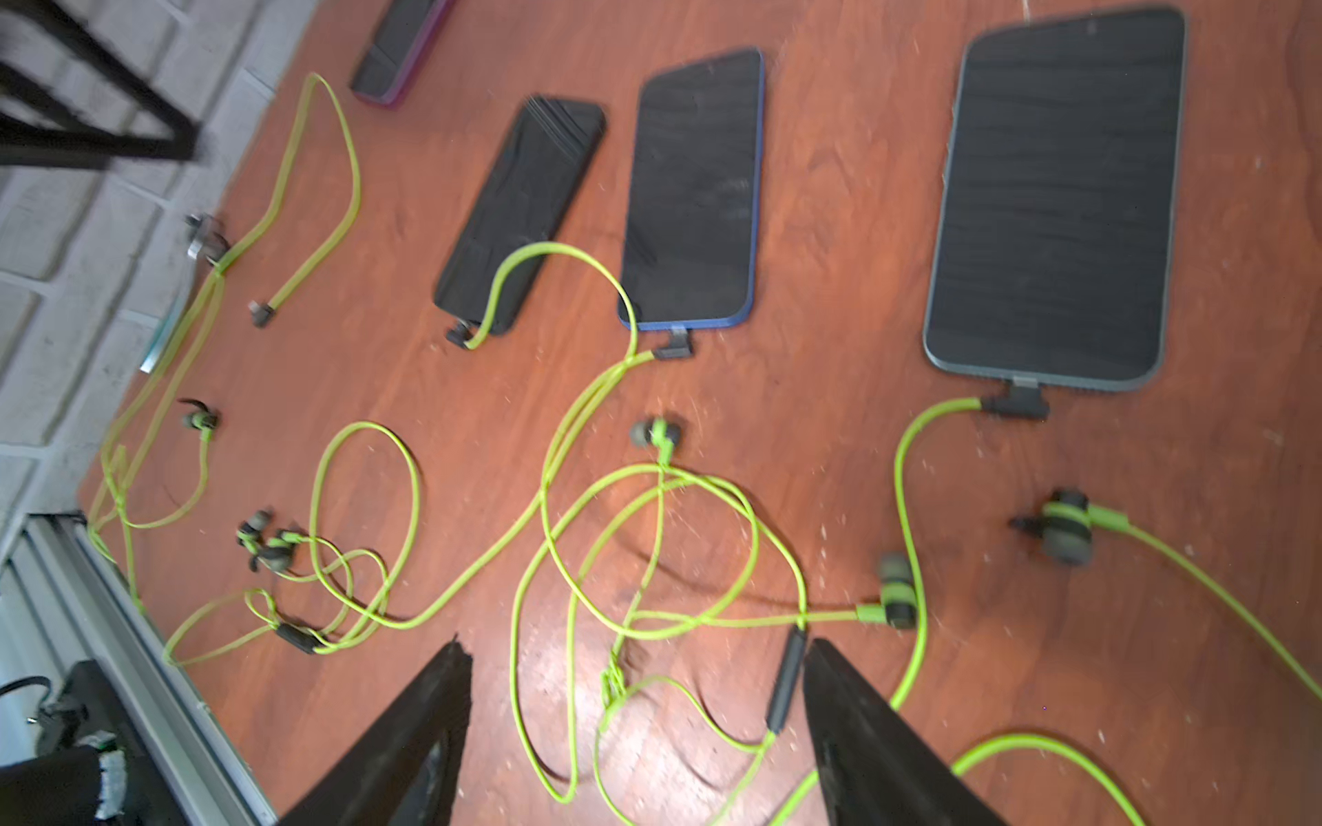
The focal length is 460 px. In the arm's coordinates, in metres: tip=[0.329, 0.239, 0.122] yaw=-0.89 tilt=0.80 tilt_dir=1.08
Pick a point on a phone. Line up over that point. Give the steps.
Phone: pixel (690, 233)
Going straight down, the gripper lands at: (738, 603)
Offset right in the picture ≈ -0.015 m
Offset up in the picture ≈ 0.164 m
Picture right, in the arm's axes = (cos(yaw), sin(yaw)) = (cos(-0.89), sin(-0.89)) = (0.629, -0.777)
Picture up, in the arm's axes = (-sin(yaw), cos(yaw)) = (0.777, 0.629)
Move = offset right * picture right + offset up * picture up = -0.015 * (0.629, -0.777) + 0.164 * (0.777, 0.629) = (0.118, 0.115) m
Goal = tip + move = (0.329, 0.239) + (0.118, 0.115) = (0.447, 0.354) m
Distance to move = sqrt(0.118^2 + 0.115^2) = 0.165 m
Lined up before the move (within 0.02 m)? 0.165 >= 0.02, so no
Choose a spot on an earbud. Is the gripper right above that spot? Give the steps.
Earbud: pixel (892, 569)
Going straight down, the gripper lands at: (738, 603)
Offset right in the picture ≈ 0.058 m
Offset up in the picture ≈ 0.015 m
Picture right, in the arm's axes = (cos(yaw), sin(yaw)) = (cos(-0.89), sin(-0.89)) = (0.629, -0.777)
Picture up, in the arm's axes = (-sin(yaw), cos(yaw)) = (0.777, 0.629)
Move = offset right * picture right + offset up * picture up = 0.058 * (0.629, -0.777) + 0.015 * (0.777, 0.629) = (0.048, -0.036) m
Goal = tip + move = (0.329, 0.239) + (0.048, -0.036) = (0.377, 0.203) m
Distance to move = sqrt(0.048^2 + (-0.036)^2) = 0.060 m
Lined up (within 0.02 m)? 0.060 >= 0.02, so no
